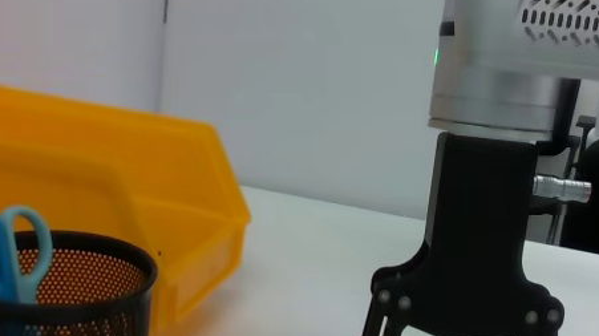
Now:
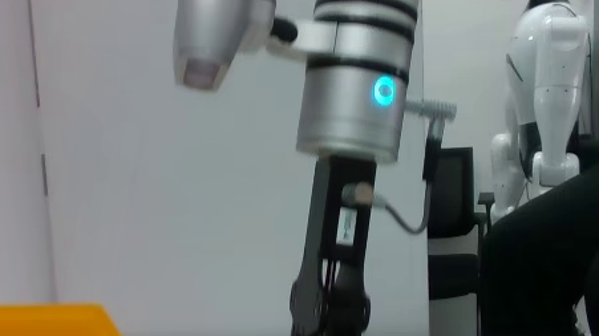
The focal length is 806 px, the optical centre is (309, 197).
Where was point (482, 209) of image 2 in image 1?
[579, 132]
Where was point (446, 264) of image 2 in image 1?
hidden
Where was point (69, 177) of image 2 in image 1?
[190, 8]
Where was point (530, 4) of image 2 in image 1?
out of view
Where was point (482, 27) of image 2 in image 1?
out of view
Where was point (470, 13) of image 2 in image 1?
out of view
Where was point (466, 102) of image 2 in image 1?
hidden
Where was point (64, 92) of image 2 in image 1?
out of view
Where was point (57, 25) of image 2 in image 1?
out of view
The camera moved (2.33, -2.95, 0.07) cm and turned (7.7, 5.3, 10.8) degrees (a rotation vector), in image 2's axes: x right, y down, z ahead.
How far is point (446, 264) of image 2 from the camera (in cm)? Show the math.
In image 1: hidden, so can't triangulate
Depth by eye ≈ 266.9 cm
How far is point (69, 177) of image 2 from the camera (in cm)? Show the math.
In image 1: (190, 8)
Lens distortion: small
With the camera's turn undone = (190, 8) rotated by (-7.7, -5.3, -10.8) degrees = (93, 149)
Parallax in y = 149 - 177 = -28 px
Pixels from centre = 149 - 197 = -48 px
Depth = (focal length · move down - pixels from centre · move ahead) / parallax = (806 · (-2.95) - (-48) · 0.07) / (-28) = (-2377.7 - (-3.36)) / (-28) = -2374.34 / (-28) = 84.8 cm
